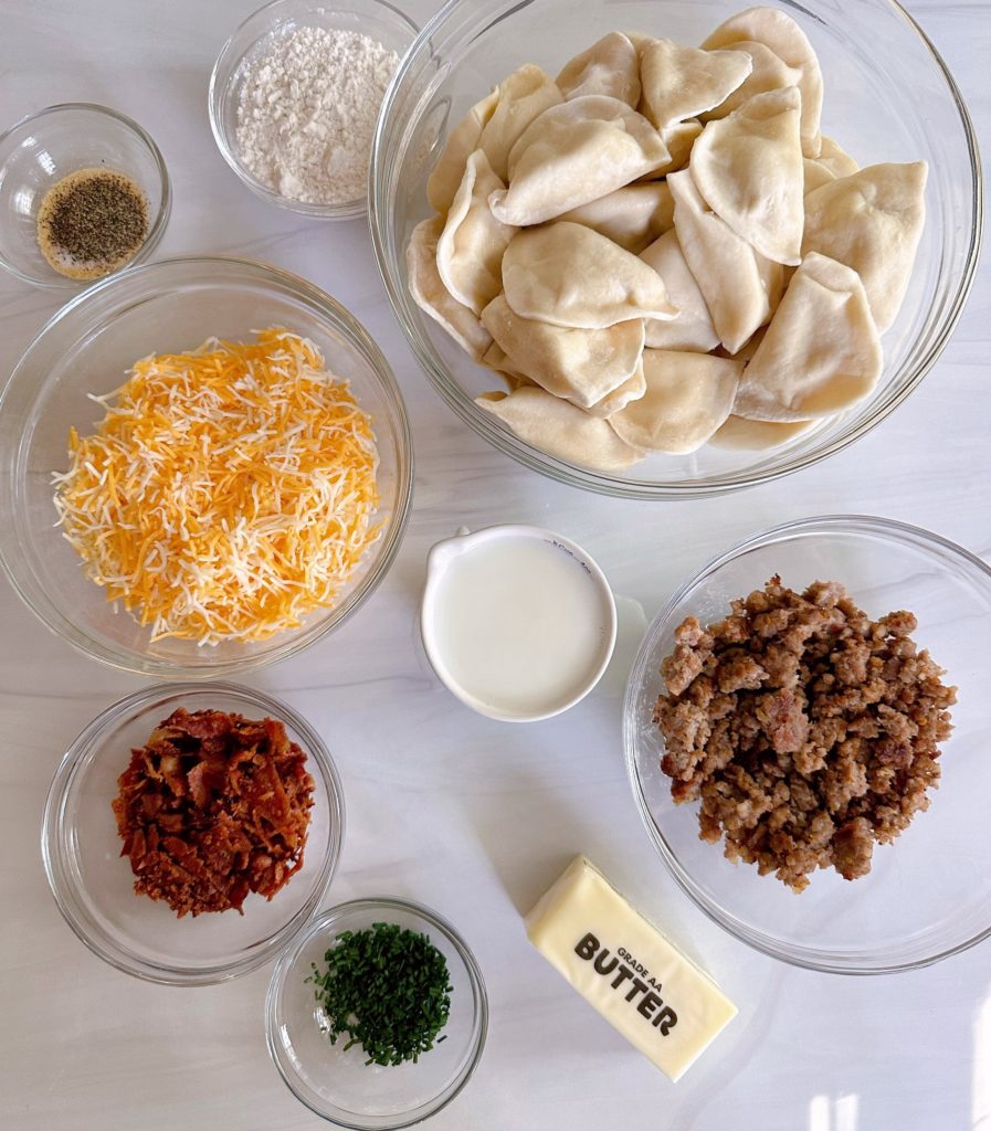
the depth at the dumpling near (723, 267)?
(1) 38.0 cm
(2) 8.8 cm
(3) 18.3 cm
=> (1)
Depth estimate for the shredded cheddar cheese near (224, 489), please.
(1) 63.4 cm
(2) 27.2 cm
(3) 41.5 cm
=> (3)
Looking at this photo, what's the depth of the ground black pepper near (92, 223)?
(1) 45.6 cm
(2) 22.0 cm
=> (1)
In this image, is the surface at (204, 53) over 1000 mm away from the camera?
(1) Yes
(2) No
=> (2)
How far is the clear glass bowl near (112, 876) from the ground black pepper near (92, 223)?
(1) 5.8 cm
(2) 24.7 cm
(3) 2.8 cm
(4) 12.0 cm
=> (2)
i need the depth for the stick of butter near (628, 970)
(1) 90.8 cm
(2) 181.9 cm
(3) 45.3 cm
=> (3)
